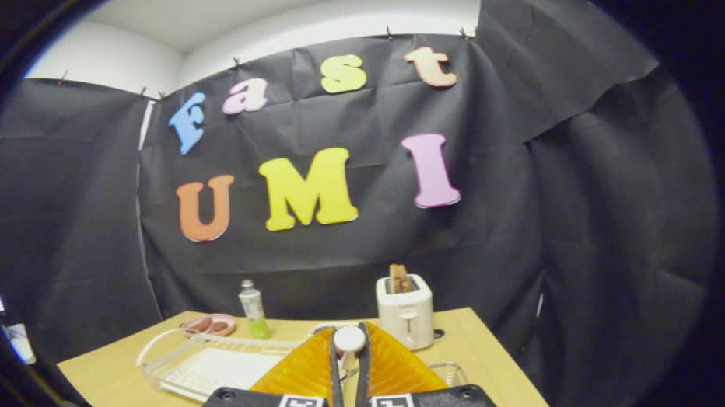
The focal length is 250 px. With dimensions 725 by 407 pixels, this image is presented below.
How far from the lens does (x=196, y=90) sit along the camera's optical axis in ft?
3.335

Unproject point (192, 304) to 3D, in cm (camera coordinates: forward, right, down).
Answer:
(84.1, -76.4, 49.6)

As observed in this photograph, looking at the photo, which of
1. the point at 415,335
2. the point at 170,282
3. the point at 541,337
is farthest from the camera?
the point at 170,282

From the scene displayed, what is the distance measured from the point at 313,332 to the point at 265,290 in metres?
0.314

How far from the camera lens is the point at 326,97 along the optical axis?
0.958 metres

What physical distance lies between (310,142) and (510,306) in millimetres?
1075

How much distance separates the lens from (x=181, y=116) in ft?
3.194

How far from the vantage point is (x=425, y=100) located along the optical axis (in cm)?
93.6

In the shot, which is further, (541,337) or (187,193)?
(187,193)

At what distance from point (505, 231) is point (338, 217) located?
0.621 meters

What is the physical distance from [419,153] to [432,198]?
197 mm

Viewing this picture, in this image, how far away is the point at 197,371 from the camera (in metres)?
0.339

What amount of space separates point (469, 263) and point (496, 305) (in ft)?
0.775

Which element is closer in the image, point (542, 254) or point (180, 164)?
point (542, 254)

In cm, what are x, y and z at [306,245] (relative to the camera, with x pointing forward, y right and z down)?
(86.9, -20.1, 17.2)

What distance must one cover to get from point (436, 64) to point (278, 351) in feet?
4.476

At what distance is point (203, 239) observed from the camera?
0.887 metres

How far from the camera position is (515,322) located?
76.0cm

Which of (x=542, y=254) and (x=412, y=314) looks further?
(x=542, y=254)

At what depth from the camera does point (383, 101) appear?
3.103ft

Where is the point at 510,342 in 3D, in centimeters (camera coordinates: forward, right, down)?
(74.5, 63.8, 64.0)

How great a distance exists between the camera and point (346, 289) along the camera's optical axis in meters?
0.834

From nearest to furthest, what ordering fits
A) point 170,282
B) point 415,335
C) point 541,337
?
point 415,335 → point 541,337 → point 170,282
